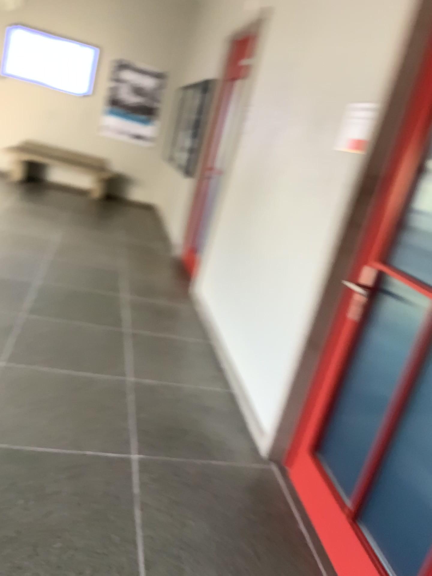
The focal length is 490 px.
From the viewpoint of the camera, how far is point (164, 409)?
8.44ft

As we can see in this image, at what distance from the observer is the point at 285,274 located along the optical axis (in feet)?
8.78

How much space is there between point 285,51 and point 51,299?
2.41 meters

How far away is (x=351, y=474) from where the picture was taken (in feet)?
8.13

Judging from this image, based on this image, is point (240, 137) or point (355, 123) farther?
point (240, 137)

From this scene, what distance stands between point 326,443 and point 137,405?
1.03m

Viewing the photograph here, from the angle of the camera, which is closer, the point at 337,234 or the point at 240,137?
the point at 337,234

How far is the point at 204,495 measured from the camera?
80.4 inches

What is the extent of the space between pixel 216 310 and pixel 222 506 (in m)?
1.99

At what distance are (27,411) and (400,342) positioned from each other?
1678 mm

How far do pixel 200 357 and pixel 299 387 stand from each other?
110 cm

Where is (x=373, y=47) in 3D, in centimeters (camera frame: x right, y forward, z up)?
(71, 220, 108)

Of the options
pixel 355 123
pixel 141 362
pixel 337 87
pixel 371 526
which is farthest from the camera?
pixel 141 362

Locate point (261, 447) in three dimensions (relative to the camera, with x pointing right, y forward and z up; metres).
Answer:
(0.22, 2.44, -0.81)

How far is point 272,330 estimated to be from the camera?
8.83 ft

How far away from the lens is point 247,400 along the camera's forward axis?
2816 millimetres

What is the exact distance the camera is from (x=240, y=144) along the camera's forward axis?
4.16 metres

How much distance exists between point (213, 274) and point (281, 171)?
138 centimetres

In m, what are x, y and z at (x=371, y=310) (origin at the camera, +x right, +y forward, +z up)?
(0.65, 2.04, -0.10)

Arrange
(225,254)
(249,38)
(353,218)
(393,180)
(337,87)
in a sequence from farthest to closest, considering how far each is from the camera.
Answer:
(249,38) > (225,254) > (337,87) > (353,218) > (393,180)

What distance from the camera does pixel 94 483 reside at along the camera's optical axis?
1.94 m

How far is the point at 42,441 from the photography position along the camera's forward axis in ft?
6.90

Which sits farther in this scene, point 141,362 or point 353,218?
point 141,362
